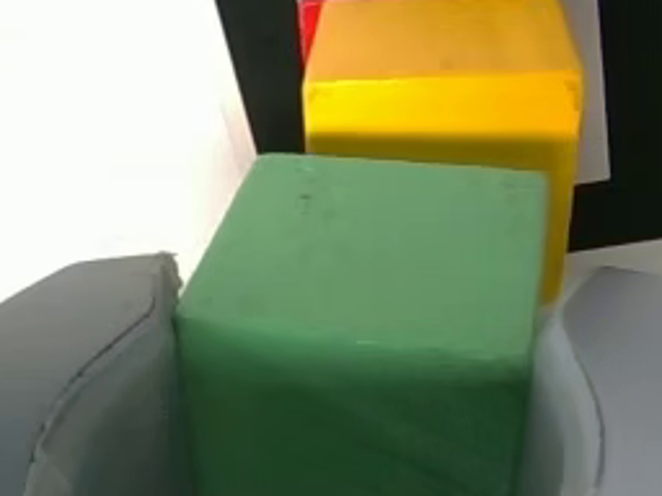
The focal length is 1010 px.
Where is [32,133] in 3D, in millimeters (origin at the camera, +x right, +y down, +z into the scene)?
(-75, -29, 251)

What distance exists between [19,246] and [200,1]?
0.085 m

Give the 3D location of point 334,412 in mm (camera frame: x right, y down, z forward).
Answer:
(0, 18, 109)

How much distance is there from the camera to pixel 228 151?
250mm

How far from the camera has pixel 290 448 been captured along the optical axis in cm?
11.3

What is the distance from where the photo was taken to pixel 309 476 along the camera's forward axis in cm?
11.4

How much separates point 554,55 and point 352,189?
0.045 metres

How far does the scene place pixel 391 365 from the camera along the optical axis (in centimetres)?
10.5

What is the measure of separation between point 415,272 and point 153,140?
14.8cm

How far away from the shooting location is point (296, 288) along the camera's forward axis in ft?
0.369

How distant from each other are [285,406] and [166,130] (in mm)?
150

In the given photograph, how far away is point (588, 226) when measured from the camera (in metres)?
0.255

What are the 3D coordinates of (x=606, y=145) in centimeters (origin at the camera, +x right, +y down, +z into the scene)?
(6.1, -2.2, 24.4)

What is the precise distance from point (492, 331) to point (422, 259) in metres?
0.014

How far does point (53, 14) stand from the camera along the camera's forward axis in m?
0.235

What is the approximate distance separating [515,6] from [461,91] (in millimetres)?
32

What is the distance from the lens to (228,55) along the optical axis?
238 millimetres

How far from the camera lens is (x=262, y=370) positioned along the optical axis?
4.28 inches
